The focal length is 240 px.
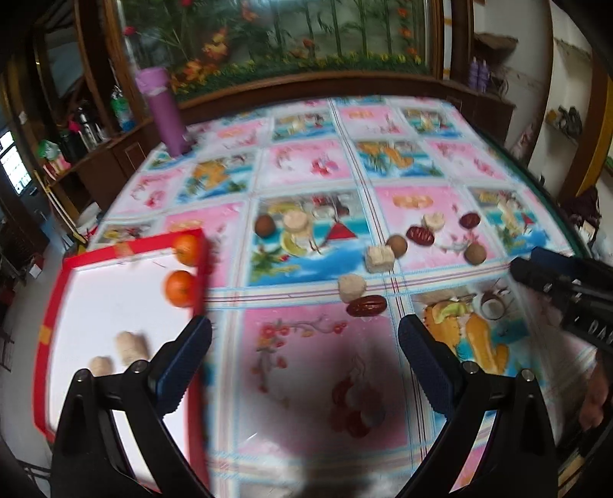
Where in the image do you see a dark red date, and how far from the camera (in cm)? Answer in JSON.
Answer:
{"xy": [366, 306], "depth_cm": 17.2}

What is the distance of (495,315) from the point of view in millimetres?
156

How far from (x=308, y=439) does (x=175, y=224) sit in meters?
0.287

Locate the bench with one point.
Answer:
(28, 469)

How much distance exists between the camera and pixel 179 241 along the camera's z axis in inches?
8.44

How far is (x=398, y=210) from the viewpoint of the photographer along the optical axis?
0.249 m

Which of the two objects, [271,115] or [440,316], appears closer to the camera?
[440,316]

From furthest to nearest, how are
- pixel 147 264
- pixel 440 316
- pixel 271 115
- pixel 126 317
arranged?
pixel 271 115
pixel 147 264
pixel 126 317
pixel 440 316

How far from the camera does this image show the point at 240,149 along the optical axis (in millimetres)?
392

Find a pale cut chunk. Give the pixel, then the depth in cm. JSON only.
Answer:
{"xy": [351, 286], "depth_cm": 18.3}

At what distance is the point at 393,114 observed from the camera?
16.66 inches

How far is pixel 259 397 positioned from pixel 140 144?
1499 mm

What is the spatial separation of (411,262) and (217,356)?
0.190m

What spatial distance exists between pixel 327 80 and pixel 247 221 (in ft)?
3.581

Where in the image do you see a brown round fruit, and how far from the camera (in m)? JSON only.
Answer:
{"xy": [397, 244], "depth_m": 0.199}

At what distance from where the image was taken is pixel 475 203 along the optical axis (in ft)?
0.806

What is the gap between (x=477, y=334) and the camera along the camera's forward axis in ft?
0.494

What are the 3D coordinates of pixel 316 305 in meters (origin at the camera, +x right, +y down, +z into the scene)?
(0.010, 0.043, 0.191)

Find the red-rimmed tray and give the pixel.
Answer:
[54,306]

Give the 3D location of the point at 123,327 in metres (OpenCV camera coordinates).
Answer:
(-0.185, 0.077, 0.181)

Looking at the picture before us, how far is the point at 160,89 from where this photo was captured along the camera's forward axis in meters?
0.311
